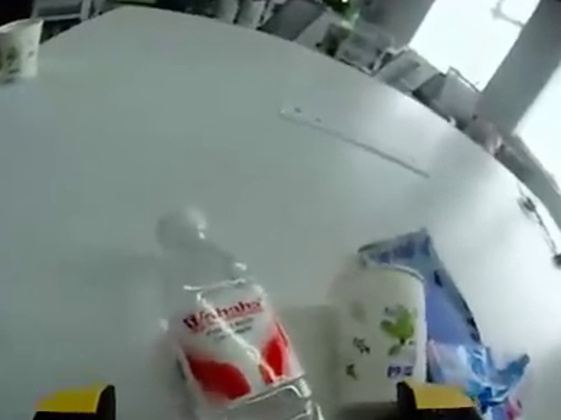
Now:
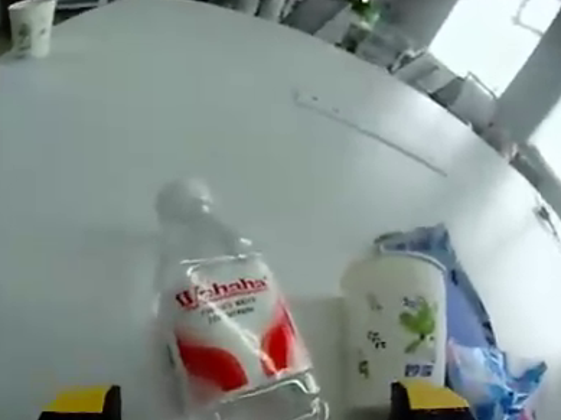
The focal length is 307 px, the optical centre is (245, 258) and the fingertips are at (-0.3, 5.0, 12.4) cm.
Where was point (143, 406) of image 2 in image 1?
[156, 411]
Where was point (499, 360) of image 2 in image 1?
[483, 355]
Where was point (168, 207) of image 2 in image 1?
[167, 234]
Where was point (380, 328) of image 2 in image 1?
[364, 335]
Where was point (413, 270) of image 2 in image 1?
[393, 281]
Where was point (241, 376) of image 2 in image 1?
[245, 386]
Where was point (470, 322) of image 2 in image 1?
[454, 321]
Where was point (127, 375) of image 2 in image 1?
[137, 386]
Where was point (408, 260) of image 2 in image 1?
[389, 272]
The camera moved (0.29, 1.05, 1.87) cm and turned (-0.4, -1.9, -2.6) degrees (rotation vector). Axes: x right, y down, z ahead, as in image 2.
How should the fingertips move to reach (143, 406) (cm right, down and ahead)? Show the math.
Same point in image 1: (156, 411)
Lens distortion: significant, but it mostly cancels in the depth
Corrected for the turn = (156, 411) rotated by (0.4, 1.9, 2.6) degrees = (161, 403)
Disparity in x = 161 − 143 = 18 px
Pixels from centre = 161 − 245 = -84 px
Depth = (focal length × move right − pixels from centre × move ahead) / disparity = (307 × 0.29 − (-84) × 1.87) / 18 = (89.03 − (-157.08)) / 18 = 246.11 / 18 = 13.7 cm
Right of the camera ≈ -5.2 cm
Down from the camera ≈ 7.5 cm
Offset = (right, down, depth) − fingertips = (-5.2, 7.5, 13.7) − (-0.3, 5.0, 12.4) = (-4.9, 2.5, 1.3) cm
If I closed now, would that point be between the fingertips? no
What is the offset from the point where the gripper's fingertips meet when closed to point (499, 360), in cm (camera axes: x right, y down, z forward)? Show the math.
Same point in image 1: (483, 355)
Lens distortion: too large to triangulate
Estimated depth ≈ 18.6 cm
Right of the camera ≈ 22.0 cm
Down from the camera ≈ 8.8 cm
Offset = (right, down, depth) − fingertips = (22.0, 8.8, 18.6) − (-0.3, 5.0, 12.4) = (22.3, 3.8, 6.2) cm
If I closed now, would that point be between the fingertips? no
